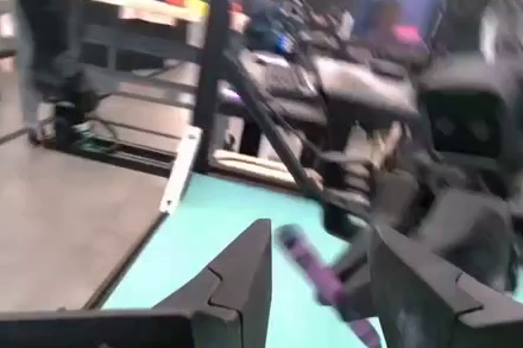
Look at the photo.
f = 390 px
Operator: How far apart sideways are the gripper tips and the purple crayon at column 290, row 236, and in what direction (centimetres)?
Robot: Approximately 1.0 cm left.
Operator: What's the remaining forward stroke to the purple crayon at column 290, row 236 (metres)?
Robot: About 0.028 m.
